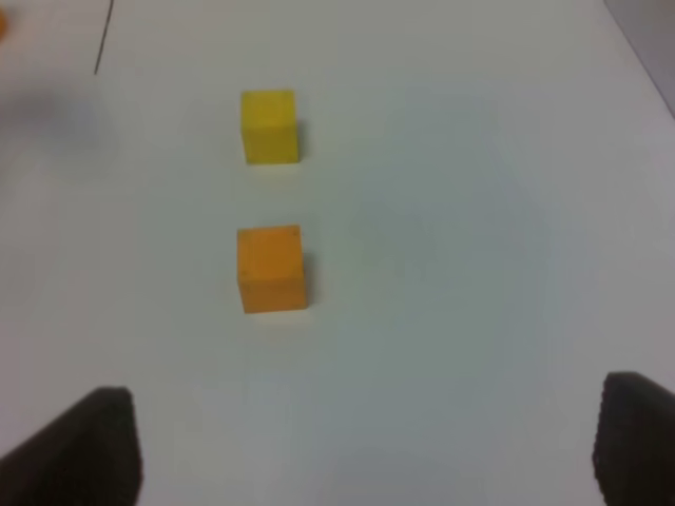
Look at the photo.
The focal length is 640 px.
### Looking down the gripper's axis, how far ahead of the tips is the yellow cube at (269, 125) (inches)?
14.3 inches.

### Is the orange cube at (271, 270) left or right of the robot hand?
Left.

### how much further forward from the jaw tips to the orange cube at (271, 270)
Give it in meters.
0.252 meters.

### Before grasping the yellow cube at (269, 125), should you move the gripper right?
Nope.

